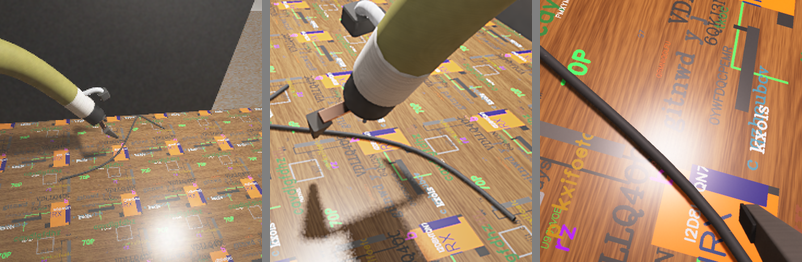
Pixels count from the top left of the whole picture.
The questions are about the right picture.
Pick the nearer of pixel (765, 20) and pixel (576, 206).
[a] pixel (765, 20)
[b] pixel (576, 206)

[b] pixel (576, 206)

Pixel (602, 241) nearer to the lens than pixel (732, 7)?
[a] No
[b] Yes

[b] Yes

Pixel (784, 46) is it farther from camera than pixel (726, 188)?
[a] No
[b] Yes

[b] Yes

